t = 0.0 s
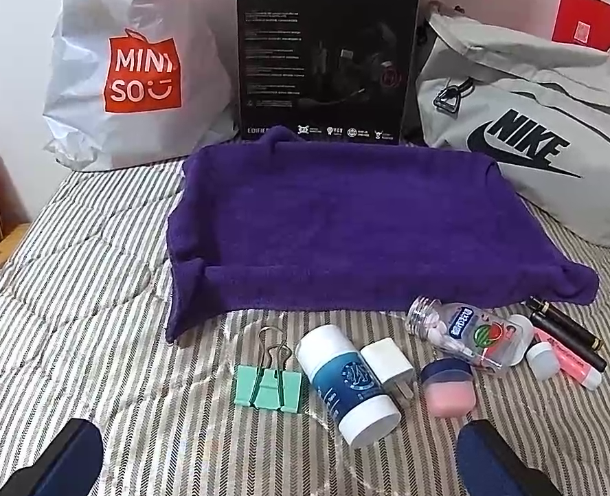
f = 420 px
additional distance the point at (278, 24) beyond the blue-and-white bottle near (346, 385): 8 in
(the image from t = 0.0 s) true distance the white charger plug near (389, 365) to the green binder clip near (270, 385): 3 in
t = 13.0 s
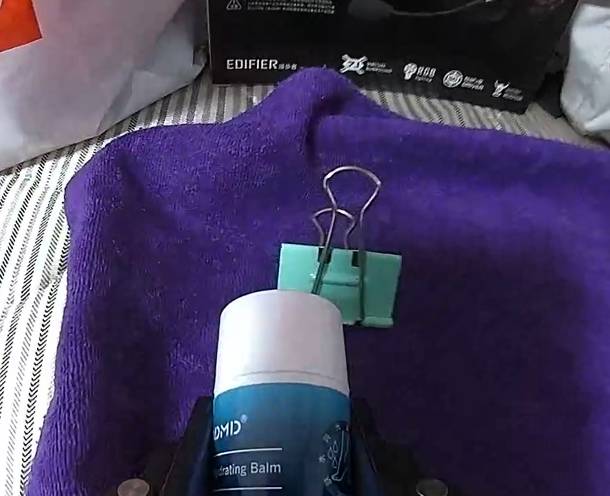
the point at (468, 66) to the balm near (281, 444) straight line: 9 in
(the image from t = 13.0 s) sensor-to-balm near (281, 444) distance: 3 in
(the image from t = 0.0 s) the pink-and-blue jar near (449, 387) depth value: 10 in
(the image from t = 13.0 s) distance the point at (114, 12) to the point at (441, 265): 7 in
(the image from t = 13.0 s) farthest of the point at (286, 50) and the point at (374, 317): the point at (286, 50)
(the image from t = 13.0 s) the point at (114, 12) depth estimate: 6 in
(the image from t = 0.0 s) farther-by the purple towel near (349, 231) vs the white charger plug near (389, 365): 5 in
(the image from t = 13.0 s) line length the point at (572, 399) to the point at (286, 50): 9 in
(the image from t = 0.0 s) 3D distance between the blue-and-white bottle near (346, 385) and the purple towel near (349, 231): 7 in
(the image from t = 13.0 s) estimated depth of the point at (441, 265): 7 in
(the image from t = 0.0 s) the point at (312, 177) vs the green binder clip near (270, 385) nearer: the green binder clip near (270, 385)
